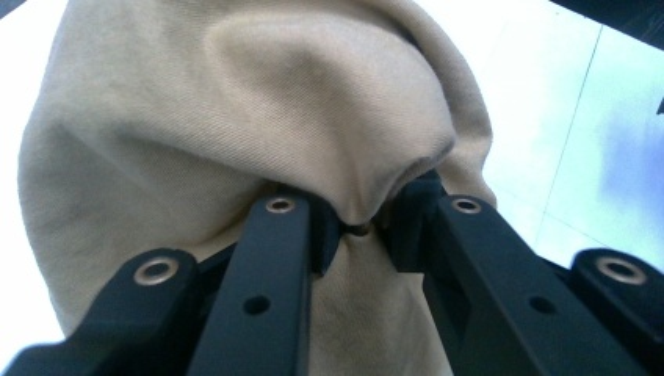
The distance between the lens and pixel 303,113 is 8.4 centimetres.
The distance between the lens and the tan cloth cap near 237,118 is 8.1 centimetres.
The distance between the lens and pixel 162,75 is 8.1 centimetres.
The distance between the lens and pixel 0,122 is 24.8 centimetres.
